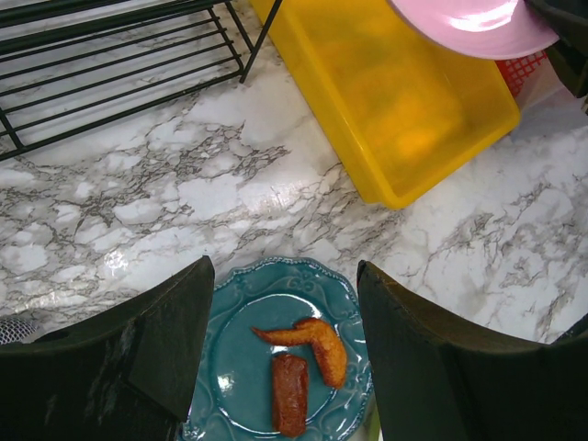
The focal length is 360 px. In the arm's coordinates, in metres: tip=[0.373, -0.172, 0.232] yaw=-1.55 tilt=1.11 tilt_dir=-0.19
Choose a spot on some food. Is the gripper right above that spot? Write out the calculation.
Food: pixel (288, 367)
Spot straight below the gripper: (204, 283)
Offset right in the image ≈ 0.078 m
Offset up in the image ≈ -0.079 m
Image right, in the arm's axes = (cos(yaw), sin(yaw)) = (cos(-1.55), sin(-1.55)) = (0.021, -1.000)
Image up, in the arm's axes = (-sin(yaw), cos(yaw)) = (1.000, 0.021)
Move = offset right × image right + offset up × image up = 0.078 × (0.021, -1.000) + (-0.079) × (1.000, 0.021) = (-0.077, -0.080) m
New position = tip + move = (0.373, -0.172) + (-0.077, -0.080) = (0.296, -0.252) m
Distance to move = √((-0.077)² + (-0.080)²) = 0.111 m
Lined up (within 0.02 m)? 0.111 ≥ 0.02, so no
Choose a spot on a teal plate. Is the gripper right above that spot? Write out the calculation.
Teal plate: pixel (278, 291)
Spot straight below the gripper: (204, 283)
Offset right in the image ≈ 0.072 m
Offset up in the image ≈ -0.007 m
Image right, in the arm's axes = (cos(yaw), sin(yaw)) = (cos(-1.55), sin(-1.55)) = (0.021, -1.000)
Image up, in the arm's axes = (-sin(yaw), cos(yaw)) = (1.000, 0.021)
Move = offset right × image right + offset up × image up = 0.072 × (0.021, -1.000) + (-0.007) × (1.000, 0.021) = (-0.005, -0.072) m
New position = tip + move = (0.373, -0.172) + (-0.005, -0.072) = (0.368, -0.244) m
Distance to move = √((-0.005)² + (-0.072)²) = 0.072 m
Lined up (within 0.02 m)? 0.072 ≥ 0.02, so no
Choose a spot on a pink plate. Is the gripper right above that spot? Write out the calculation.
Pink plate: pixel (494, 29)
Spot straight below the gripper: (204, 283)
Offset right in the image ≈ 0.181 m
Offset up in the image ≈ 0.188 m
Image right, in the arm's axes = (cos(yaw), sin(yaw)) = (cos(-1.55), sin(-1.55)) = (0.021, -1.000)
Image up, in the arm's axes = (-sin(yaw), cos(yaw)) = (1.000, 0.021)
Move = offset right × image right + offset up × image up = 0.181 × (0.021, -1.000) + 0.188 × (1.000, 0.021) = (0.192, -0.177) m
New position = tip + move = (0.373, -0.172) + (0.192, -0.177) = (0.565, -0.349) m
Distance to move = √(0.192² + (-0.177)²) = 0.261 m
Lined up (within 0.02 m)? 0.261 ≥ 0.02, so no
